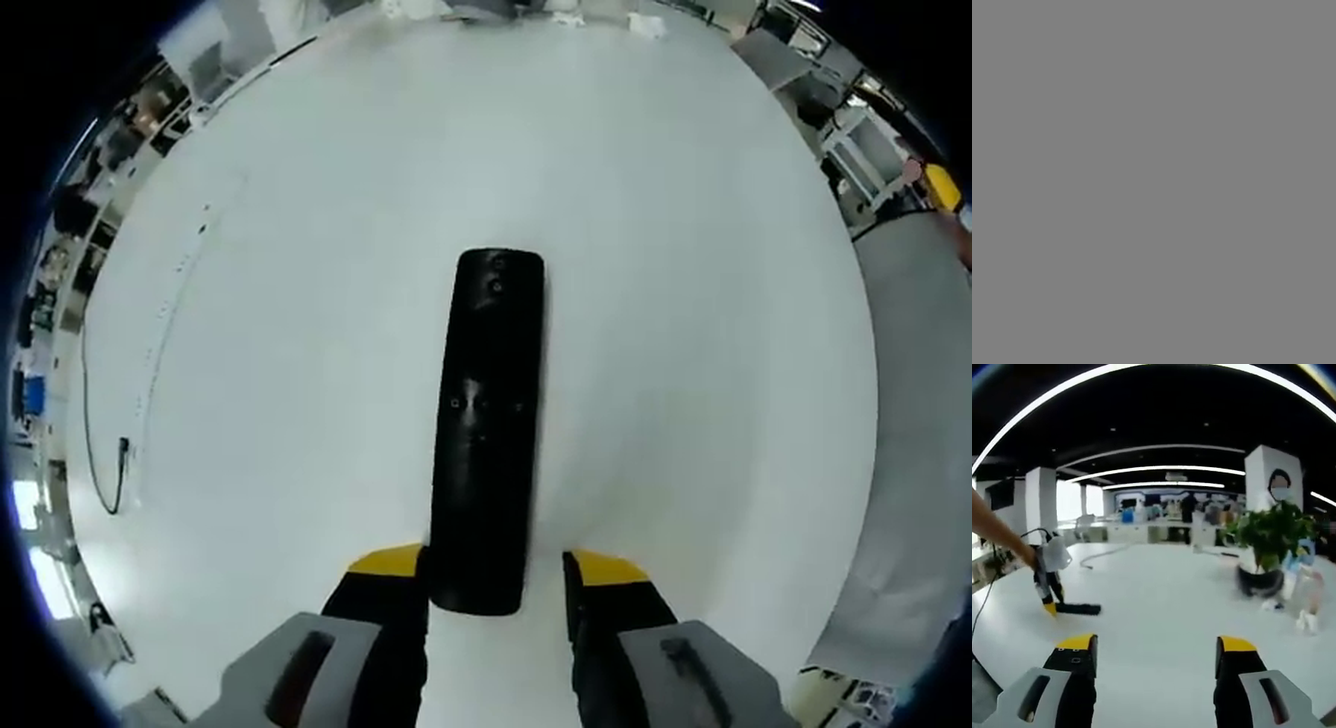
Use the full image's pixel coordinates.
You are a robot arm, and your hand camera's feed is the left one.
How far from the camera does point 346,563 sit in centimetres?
12.1

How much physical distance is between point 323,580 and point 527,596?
9.9 cm

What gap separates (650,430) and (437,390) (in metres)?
0.092

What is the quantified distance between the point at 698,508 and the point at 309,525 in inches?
7.17

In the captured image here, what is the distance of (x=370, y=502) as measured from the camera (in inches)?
4.94

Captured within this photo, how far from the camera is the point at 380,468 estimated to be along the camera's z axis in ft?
0.418

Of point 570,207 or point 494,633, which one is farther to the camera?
point 570,207

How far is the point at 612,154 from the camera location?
5.91 inches

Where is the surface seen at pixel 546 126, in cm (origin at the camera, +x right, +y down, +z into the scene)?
(2.8, -17.3, 15.5)

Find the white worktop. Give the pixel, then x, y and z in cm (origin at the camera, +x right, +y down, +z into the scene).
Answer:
(273, 304), at (-12.7, -4.9, 14.0)

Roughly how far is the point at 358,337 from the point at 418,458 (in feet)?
0.204

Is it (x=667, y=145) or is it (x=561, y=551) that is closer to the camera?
(x=561, y=551)

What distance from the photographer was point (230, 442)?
13.0 cm

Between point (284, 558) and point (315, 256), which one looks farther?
point (315, 256)

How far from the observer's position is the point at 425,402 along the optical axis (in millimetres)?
131

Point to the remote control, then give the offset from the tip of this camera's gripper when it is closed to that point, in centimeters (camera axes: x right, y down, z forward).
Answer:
(486, 433), offset (-0.3, -3.7, -1.7)

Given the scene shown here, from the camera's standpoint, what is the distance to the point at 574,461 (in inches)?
4.97

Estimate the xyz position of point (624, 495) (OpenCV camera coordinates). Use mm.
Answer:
(51, 44, 124)

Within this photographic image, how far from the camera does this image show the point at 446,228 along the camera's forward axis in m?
0.143
